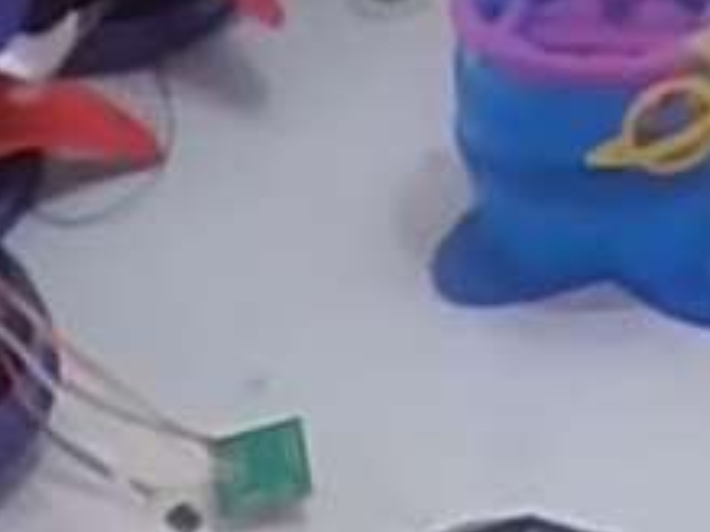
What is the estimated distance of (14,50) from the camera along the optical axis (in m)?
0.614

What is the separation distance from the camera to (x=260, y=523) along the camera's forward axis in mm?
528

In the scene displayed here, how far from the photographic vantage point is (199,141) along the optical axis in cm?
67.6

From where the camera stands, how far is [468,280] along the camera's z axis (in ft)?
1.947

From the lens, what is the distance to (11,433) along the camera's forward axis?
1.782ft

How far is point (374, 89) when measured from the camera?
0.671 meters

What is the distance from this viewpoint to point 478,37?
0.574m

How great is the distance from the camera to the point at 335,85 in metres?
0.677
